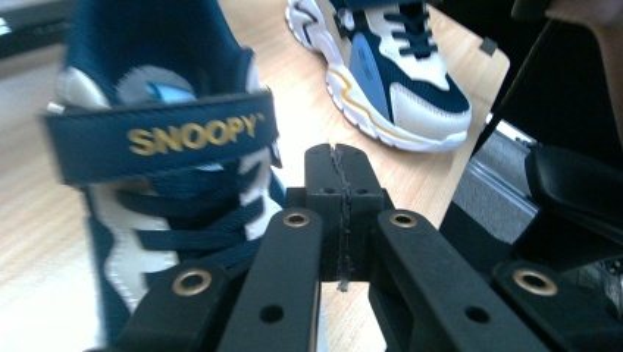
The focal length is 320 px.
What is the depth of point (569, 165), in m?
0.35
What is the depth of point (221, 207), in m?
0.11
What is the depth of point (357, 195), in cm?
8.1
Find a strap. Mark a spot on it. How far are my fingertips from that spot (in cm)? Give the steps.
Where the fingertips would meet: pixel (325, 162), depth ≈ 10.8 cm
Strap: pixel (124, 143), depth ≈ 8.9 cm
Ahead = object depth − fingertip depth = 8.9 − 10.8 = -1.9 cm
Right of the fingertips ≈ -5.7 cm
Down from the fingertips ≈ -0.5 cm
Distance = √(ahead² + right² + down²) = √((-1.9)² + (-5.7)² + (-0.5)²) = 6.0 cm
